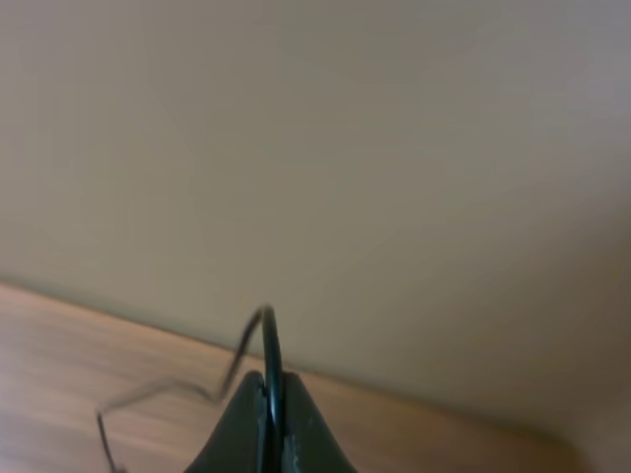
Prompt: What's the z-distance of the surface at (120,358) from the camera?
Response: ~23.4 inches

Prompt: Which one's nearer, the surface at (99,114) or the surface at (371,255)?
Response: The surface at (99,114)

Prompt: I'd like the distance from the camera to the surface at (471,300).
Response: ~22.6 inches

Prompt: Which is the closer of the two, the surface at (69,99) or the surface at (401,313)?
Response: The surface at (69,99)

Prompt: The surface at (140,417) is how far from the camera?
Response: ~21.2 inches

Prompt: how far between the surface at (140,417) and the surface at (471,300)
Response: ~18.1 inches

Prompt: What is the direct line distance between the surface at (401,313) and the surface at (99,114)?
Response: ~17.9 inches

